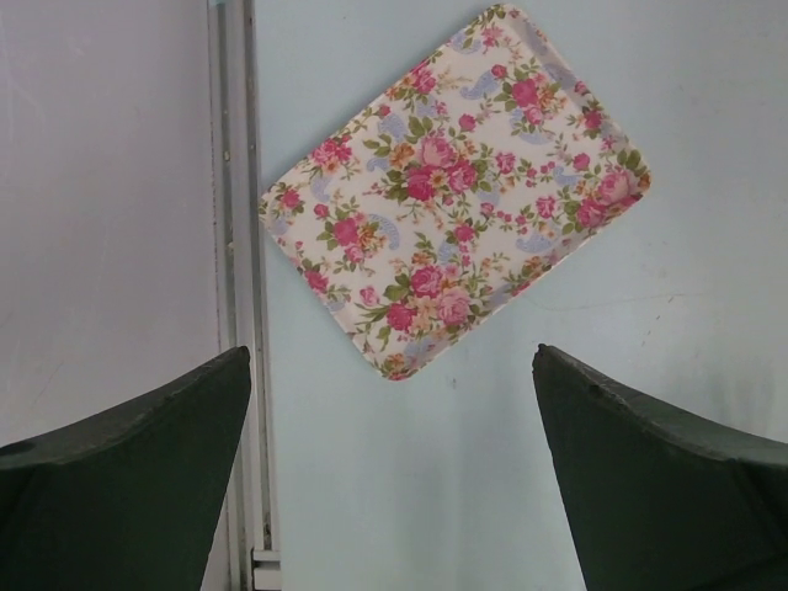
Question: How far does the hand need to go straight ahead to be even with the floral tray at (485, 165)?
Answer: About 28.5 centimeters

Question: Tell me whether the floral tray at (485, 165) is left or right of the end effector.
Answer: Right

